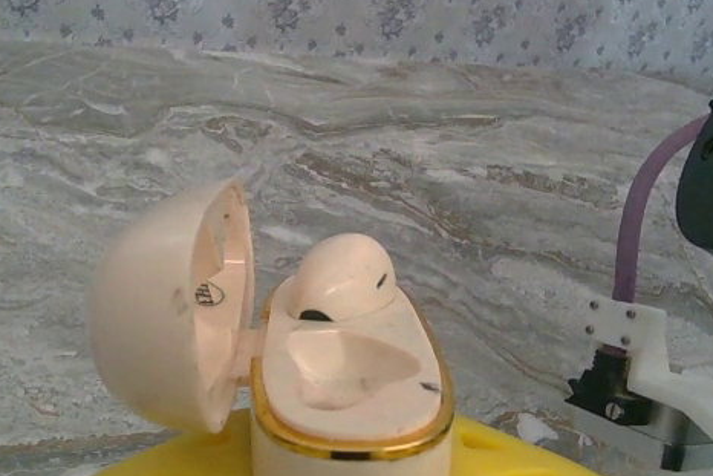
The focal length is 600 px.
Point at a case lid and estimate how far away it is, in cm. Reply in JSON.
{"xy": [170, 305], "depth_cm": 5.8}
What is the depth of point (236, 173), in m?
0.419
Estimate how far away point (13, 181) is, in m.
0.365
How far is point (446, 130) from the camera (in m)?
0.527
